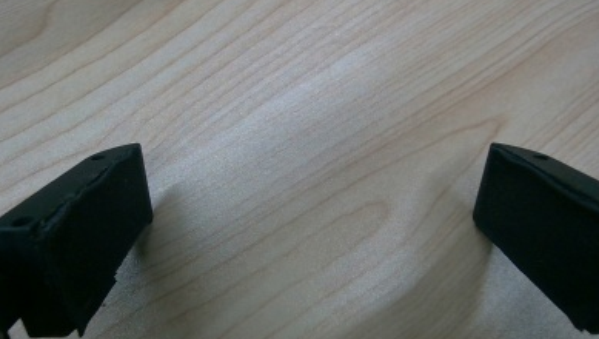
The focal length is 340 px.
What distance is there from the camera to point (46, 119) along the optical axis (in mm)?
103

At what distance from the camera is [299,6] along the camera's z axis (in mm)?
125

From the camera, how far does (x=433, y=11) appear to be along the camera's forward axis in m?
0.13

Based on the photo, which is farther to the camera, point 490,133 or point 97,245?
point 490,133

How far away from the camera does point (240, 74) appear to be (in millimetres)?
112

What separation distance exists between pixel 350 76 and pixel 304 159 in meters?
0.04

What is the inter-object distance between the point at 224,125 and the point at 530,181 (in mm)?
82

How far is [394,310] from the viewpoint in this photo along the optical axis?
0.09 meters

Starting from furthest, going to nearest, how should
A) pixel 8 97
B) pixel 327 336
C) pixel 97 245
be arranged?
pixel 8 97 > pixel 327 336 > pixel 97 245

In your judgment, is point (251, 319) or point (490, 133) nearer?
point (251, 319)

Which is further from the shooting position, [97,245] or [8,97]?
[8,97]

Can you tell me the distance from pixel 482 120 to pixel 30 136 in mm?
144

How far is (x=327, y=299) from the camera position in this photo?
8.8cm

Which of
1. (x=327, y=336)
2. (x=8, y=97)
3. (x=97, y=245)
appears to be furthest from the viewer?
(x=8, y=97)

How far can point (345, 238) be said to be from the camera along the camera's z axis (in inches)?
3.71

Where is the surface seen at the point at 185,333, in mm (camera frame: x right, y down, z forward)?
(-29, 41, 84)

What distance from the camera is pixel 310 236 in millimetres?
94

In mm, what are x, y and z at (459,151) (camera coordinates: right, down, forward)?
(50, -6, 105)

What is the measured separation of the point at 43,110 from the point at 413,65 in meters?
0.12

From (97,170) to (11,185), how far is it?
54mm

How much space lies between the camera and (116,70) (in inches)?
4.37

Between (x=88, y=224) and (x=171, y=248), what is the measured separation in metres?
0.03

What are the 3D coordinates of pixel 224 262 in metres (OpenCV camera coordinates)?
(-0.021, 0.025, 0.090)
